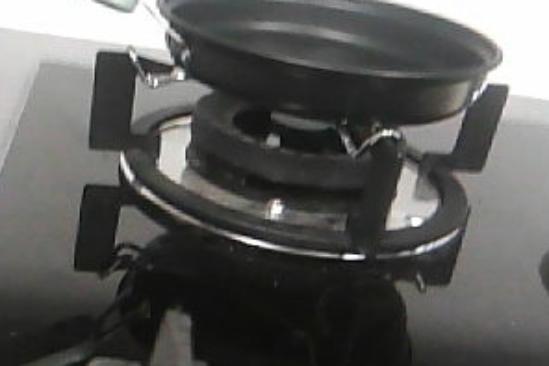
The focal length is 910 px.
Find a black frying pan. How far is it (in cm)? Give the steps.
Pixel: (347, 80)
Endpoints: (167, 27), (483, 83)
Apparent span = sqrt((483 - 167)**2 + (83 - 27)**2) = 321 px
Actual span ~ 14.5 cm
Distance = focal length * actual span / apparent span = 910 * 14.5 / 321 = 41.1 cm
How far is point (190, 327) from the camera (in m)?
0.341
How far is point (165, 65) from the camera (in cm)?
43.7
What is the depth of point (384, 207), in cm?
41.7
